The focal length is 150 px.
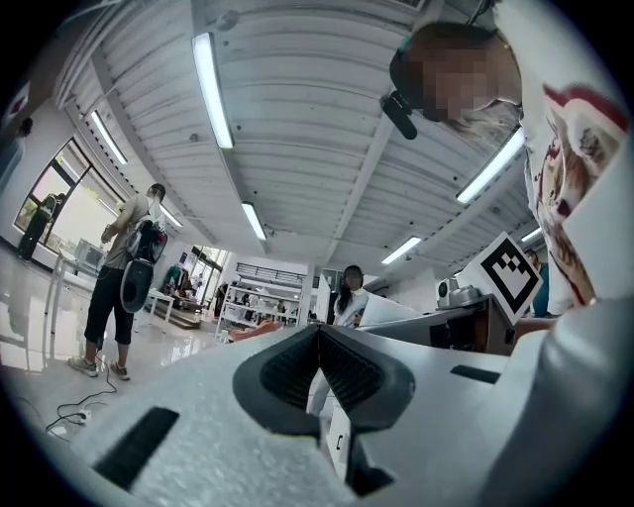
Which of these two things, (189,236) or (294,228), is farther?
(189,236)

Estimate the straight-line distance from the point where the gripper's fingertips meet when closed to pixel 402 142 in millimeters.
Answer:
2120

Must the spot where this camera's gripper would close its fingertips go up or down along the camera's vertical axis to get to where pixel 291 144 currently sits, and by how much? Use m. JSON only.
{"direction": "up", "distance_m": 1.431}

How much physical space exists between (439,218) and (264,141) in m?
3.21

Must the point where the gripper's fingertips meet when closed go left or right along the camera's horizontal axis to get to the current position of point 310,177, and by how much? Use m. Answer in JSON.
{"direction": "left", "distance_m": 0.107}

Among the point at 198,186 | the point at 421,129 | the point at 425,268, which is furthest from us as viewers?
the point at 425,268

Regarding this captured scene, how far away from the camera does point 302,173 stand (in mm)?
2054

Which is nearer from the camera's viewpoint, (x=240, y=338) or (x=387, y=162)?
(x=387, y=162)

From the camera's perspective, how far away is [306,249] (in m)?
4.29

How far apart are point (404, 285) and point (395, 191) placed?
3.85 m

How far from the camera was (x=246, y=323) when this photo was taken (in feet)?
10.90

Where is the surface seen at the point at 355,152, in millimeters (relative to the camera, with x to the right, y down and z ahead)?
(476, -1265, 1637)

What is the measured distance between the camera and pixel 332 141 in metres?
1.55

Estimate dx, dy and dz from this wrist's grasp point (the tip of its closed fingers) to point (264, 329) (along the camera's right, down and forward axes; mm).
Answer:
(-896, 1231, 2154)

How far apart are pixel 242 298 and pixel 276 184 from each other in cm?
308.4

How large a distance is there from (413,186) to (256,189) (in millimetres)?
2579

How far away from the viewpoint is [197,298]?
492.7 cm

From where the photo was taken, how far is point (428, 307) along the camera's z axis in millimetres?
3754

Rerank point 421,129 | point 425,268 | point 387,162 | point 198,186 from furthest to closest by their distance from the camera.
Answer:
point 425,268 → point 198,186 → point 387,162 → point 421,129

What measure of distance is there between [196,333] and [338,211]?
452.2 cm

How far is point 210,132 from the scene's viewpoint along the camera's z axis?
1426 millimetres

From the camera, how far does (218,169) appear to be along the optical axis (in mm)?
2035

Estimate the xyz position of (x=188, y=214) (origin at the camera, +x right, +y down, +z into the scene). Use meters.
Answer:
(-3.358, -1.005, 3.140)

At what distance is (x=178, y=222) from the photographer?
119.29 inches

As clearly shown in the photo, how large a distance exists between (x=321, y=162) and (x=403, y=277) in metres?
4.50

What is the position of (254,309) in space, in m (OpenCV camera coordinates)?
(-1.608, 1.454, 3.517)
